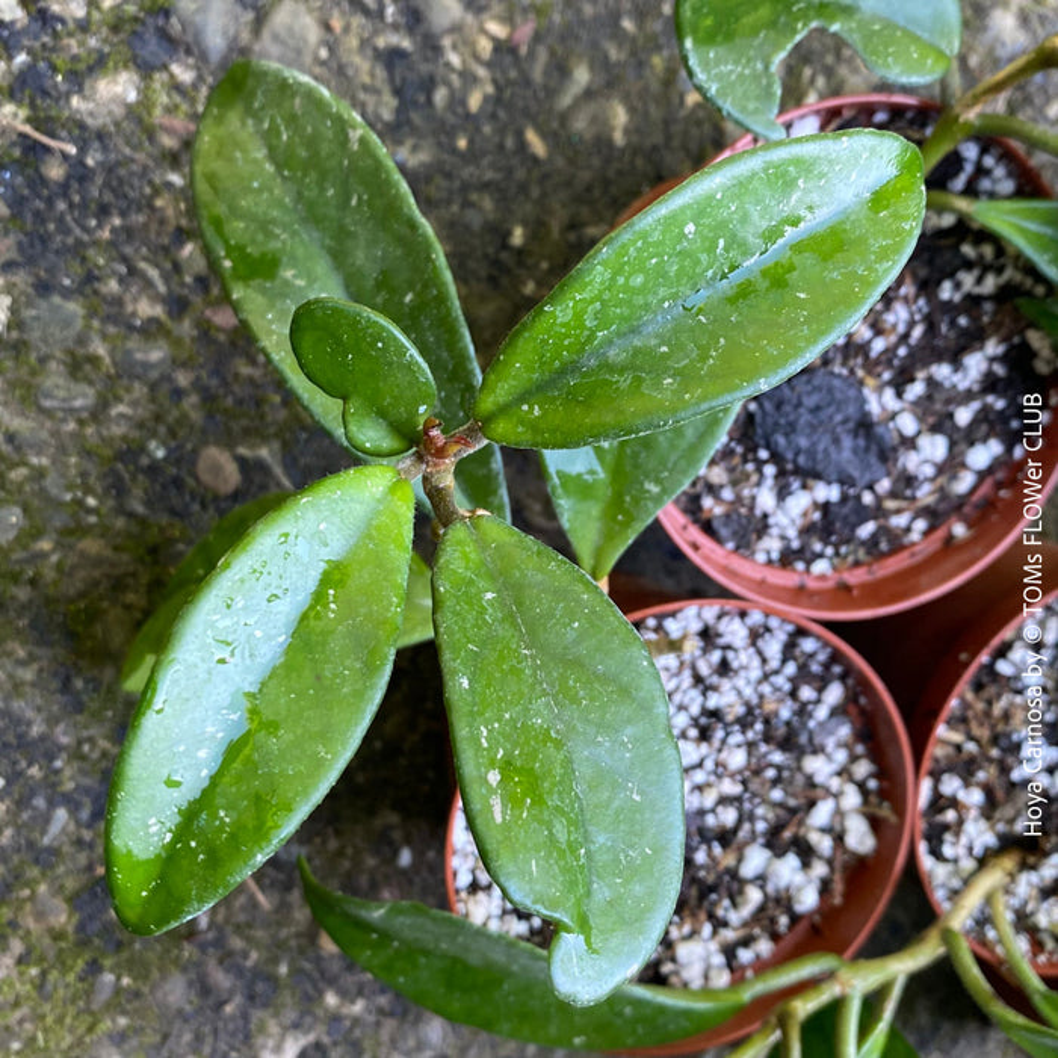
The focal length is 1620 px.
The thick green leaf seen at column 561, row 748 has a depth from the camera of 183 mm.
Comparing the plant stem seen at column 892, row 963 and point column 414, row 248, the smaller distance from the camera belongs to point column 414, row 248.
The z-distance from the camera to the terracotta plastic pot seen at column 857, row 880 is 256 mm.
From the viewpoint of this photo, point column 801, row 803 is 260 mm away.
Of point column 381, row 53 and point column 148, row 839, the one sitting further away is point column 381, row 53.
